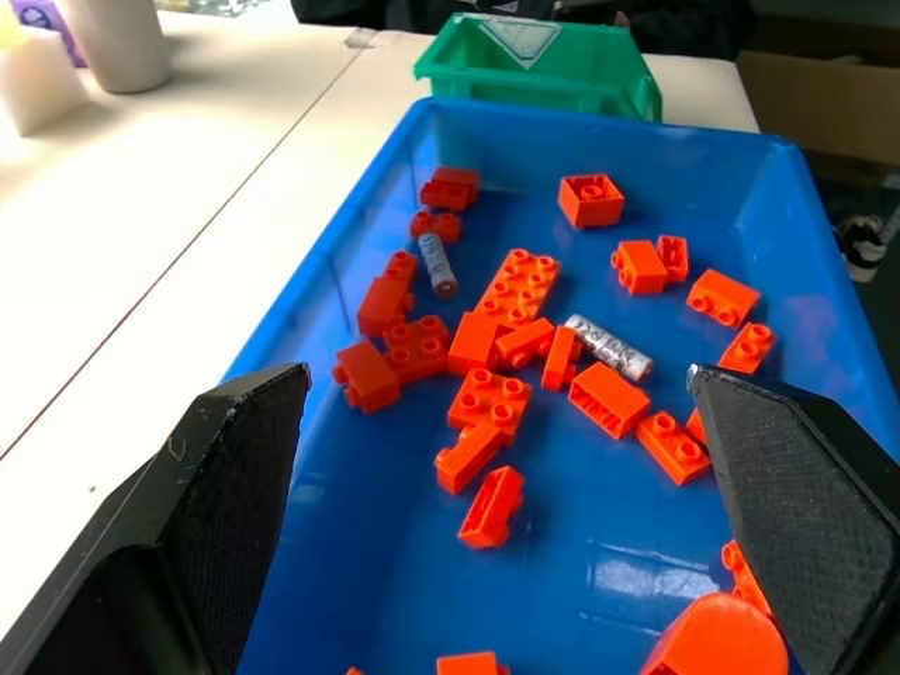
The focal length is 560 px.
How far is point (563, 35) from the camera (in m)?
0.427
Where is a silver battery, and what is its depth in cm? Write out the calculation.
Pixel: (601, 343)
Edges: (565, 323), (648, 373)
Span in the image = √((648 − 565)² + (373 − 323)²) = 97 px
Real span ≈ 4.6 cm
Depth = focal length × real span / span in the image = 560 × 4.6 / 97 = 26.6 cm
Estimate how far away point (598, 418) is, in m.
0.247
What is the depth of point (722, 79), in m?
0.545
